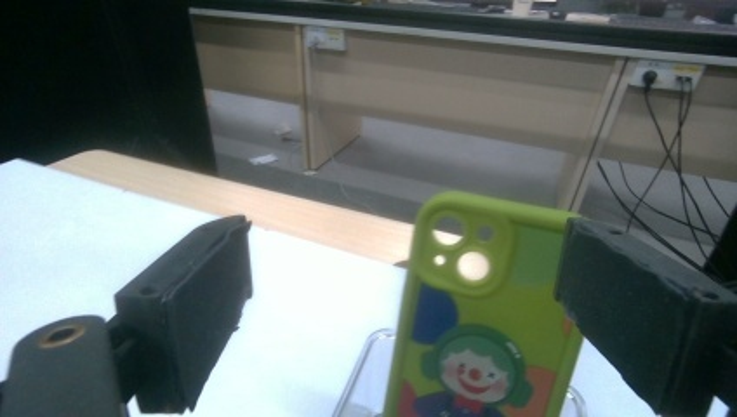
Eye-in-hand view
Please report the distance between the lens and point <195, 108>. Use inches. around 55 in
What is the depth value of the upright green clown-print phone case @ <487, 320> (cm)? around 16 cm
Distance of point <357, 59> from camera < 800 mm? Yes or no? no
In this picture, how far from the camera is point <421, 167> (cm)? around 199 cm
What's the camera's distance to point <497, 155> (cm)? around 215 cm
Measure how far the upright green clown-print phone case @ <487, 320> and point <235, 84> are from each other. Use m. around 1.90 m
